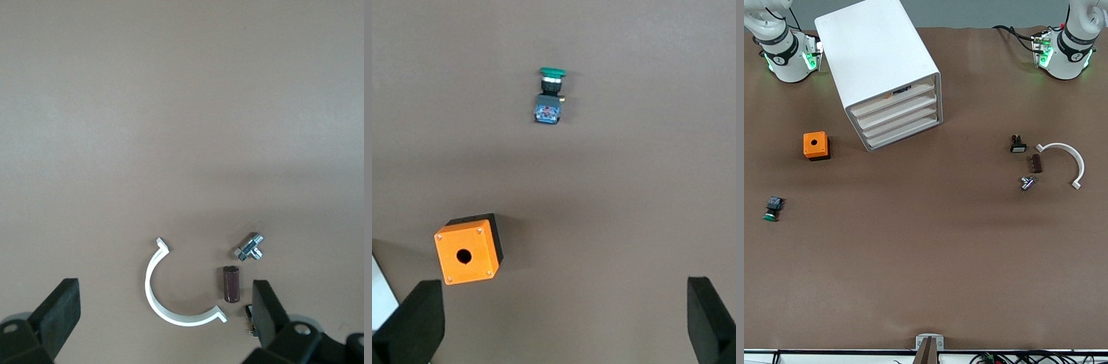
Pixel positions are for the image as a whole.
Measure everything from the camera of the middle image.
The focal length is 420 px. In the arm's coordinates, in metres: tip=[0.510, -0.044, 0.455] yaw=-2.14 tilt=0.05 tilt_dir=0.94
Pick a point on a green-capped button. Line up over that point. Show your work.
Green-capped button: at (549, 96)
Where the gripper would land: (597, 139)
Offset right in the image ≈ -0.068 m
Offset up in the image ≈ 0.064 m
Image right, in the arm's axes = (cos(yaw), sin(yaw)) = (cos(-2.14), sin(-2.14)) = (-0.539, -0.842)
Image up, in the arm's axes = (-sin(yaw), cos(yaw)) = (0.842, -0.539)
Move = offset right · image right + offset up · image up = -0.068 · (-0.539, -0.842) + 0.064 · (0.842, -0.539) = (0.091, 0.023) m
Goal = tip + move = (0.510, -0.044) + (0.091, 0.023) = (0.601, -0.021) m
Length of the move = √(0.091² + 0.023²) = 0.094 m
Lined up already (within 0.02 m)? 0.094 ≥ 0.02, so no
